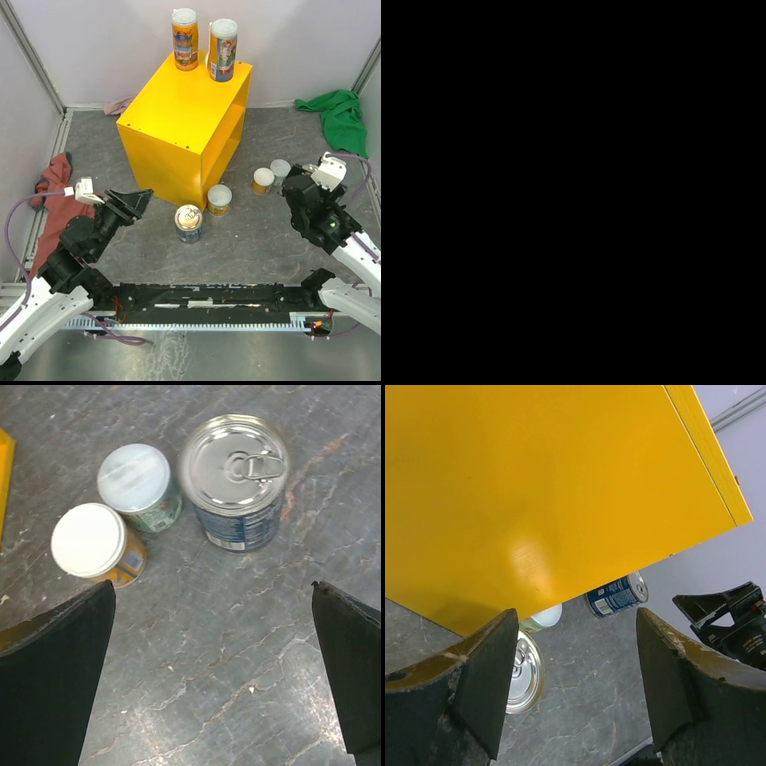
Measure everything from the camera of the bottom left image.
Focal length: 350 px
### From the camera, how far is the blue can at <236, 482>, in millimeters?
Approx. 257 mm

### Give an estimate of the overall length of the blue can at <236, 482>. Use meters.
Approx. 0.12 m

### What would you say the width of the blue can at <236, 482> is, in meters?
Approx. 0.08 m

